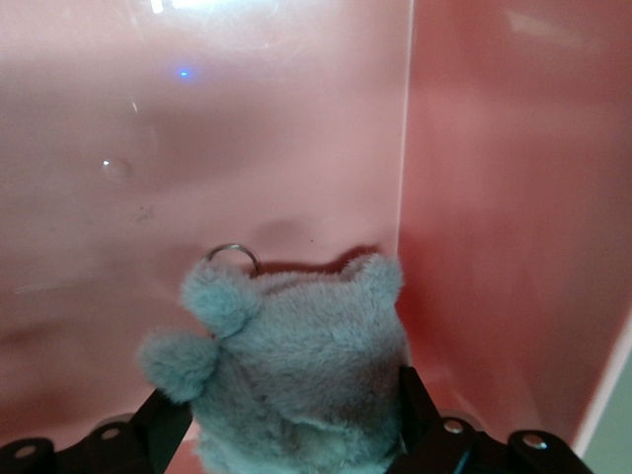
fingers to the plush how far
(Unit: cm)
4.5
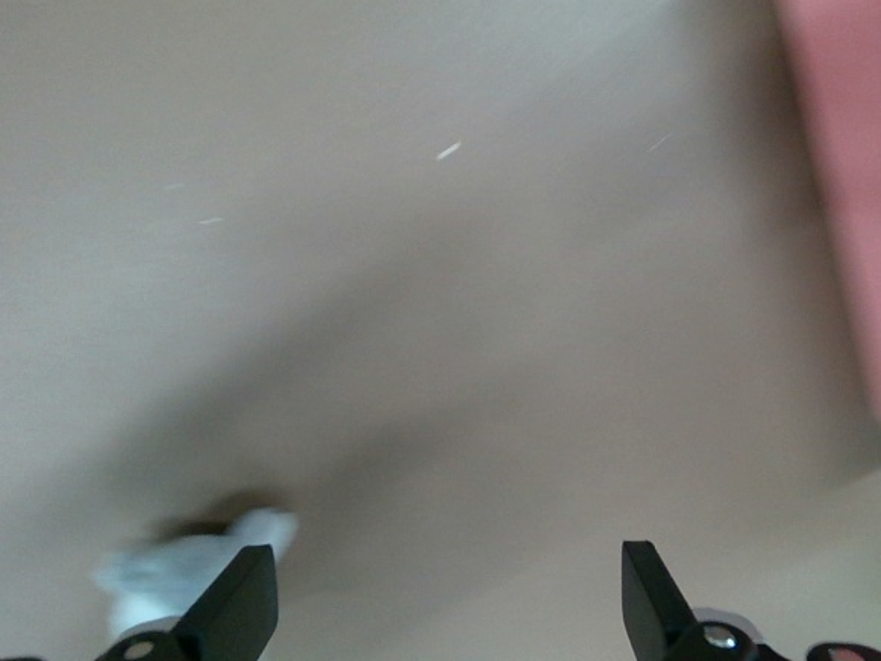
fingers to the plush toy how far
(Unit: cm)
32.9
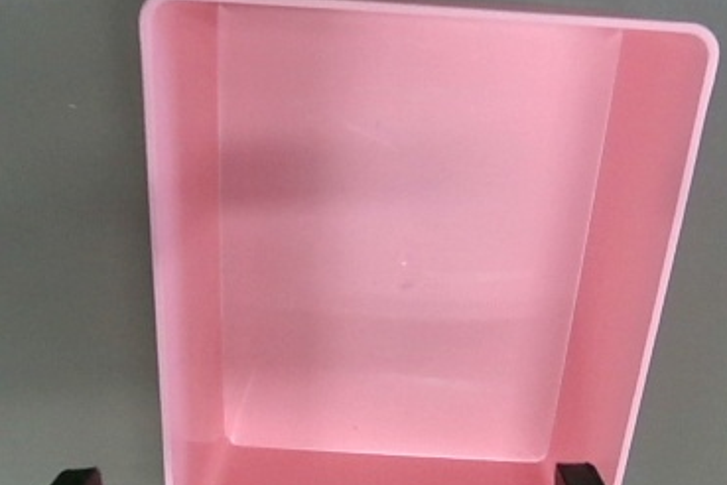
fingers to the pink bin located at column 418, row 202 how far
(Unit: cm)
29.0
